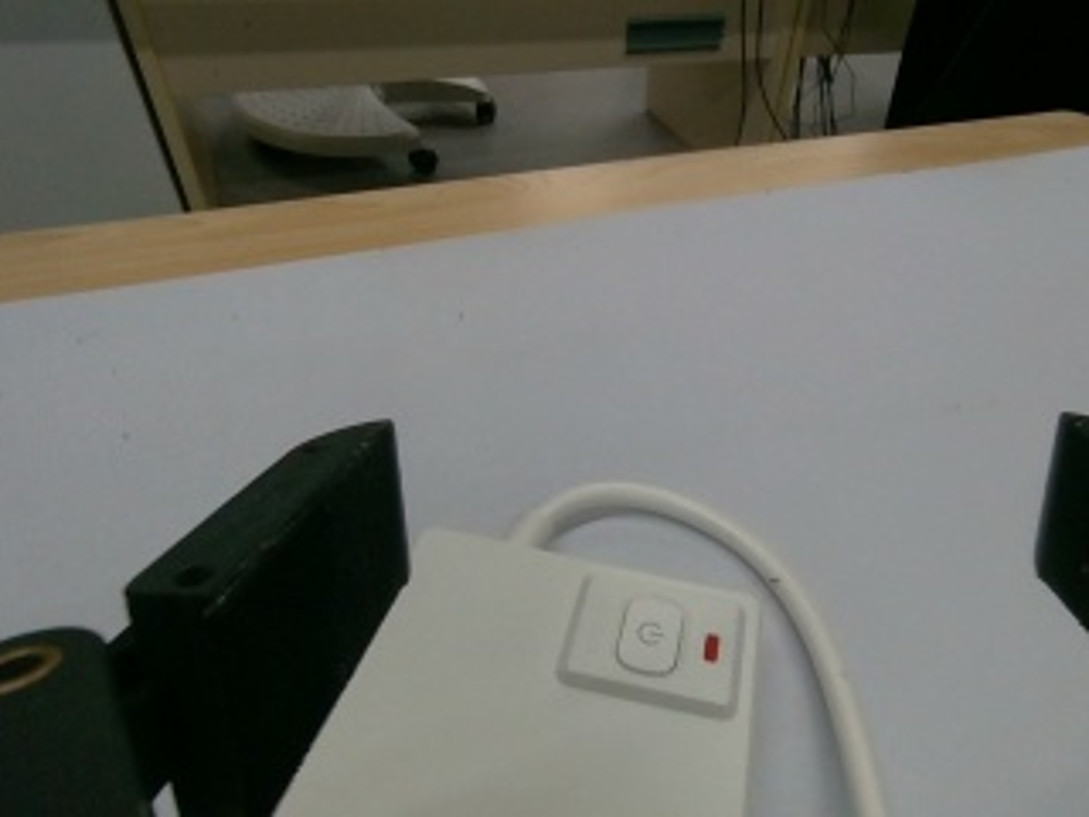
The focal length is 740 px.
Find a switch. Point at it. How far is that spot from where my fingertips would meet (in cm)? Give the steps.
Where the fingertips would meet: pixel (706, 458), depth ≈ 11.4 cm
Switch: pixel (655, 641), depth ≈ 16.3 cm
Ahead = object depth - fingertip depth = 16.3 - 11.4 = 4.9 cm
Right of the fingertips ≈ -0.7 cm
Down from the fingertips ≈ 4.4 cm
Distance = √(ahead² + right² + down²) = √(4.9² + (-0.7)² + 4.4²) = 6.6 cm
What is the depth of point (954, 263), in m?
0.361
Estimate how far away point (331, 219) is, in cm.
37.2
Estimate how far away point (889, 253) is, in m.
0.363
